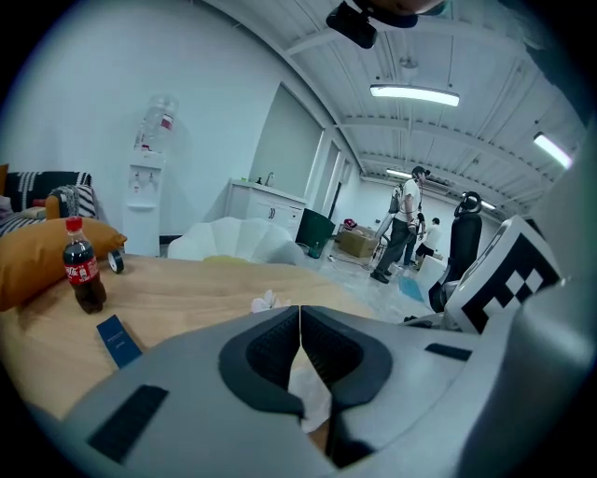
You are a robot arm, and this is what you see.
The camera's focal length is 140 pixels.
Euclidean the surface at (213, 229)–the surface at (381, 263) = 87.9 inches
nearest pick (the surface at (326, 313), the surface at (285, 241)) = the surface at (326, 313)
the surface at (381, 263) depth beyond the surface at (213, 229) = 39.2 inches
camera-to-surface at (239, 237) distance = 42.4 inches
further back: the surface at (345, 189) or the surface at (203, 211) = the surface at (345, 189)
